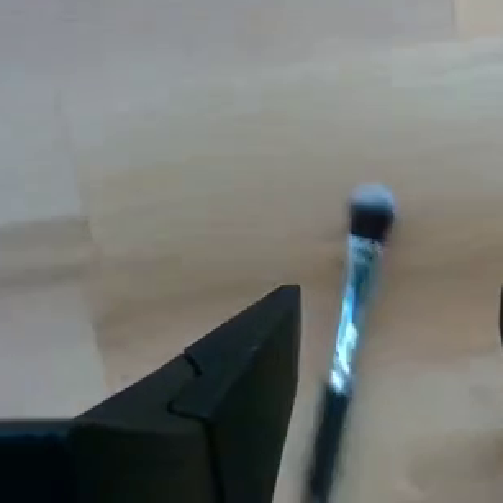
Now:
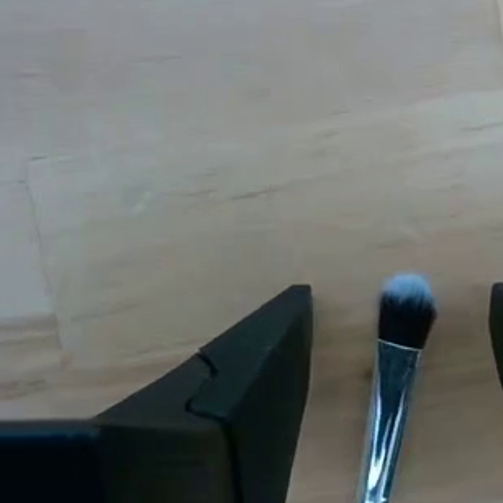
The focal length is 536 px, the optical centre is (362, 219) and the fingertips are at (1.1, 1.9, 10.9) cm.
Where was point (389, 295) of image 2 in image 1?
[359, 203]
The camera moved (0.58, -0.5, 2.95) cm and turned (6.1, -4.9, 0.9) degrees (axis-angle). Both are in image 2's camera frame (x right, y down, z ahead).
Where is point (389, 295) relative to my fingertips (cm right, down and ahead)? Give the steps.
In image 1: (359, 203)
Lens distortion: small
With the camera's turn undone = (359, 203) rotated by (-6.1, 4.9, -0.9) degrees = (405, 260)
Disparity in y = 260 − 295 = -35 px
Pixels from centre = 260 − 219 = 41 px
Depth = (focal length × move down − pixels from centre × move ahead) ÷ disparity = (536 × (-0.5) − 41 × 2.95) ÷ (-35) = (-268 − 120.95) ÷ (-35) = -388.95 ÷ (-35) = 11.1 cm
Right of the camera = (x − centre x) × depth ÷ focal length = (389 − 362) × 11.1 ÷ 536 = 0.6 cm
Down from the camera = (y − centre y) × depth ÷ focal length = (295 − 219) × 11.1 ÷ 536 = 1.6 cm
From the fingertips = (right, down, depth) − fingertips = (0.6, 1.6, 11.1) − (1.1, 1.9, 10.9) = (-0.5, -0.3, 0.2) cm
Between the fingers? yes
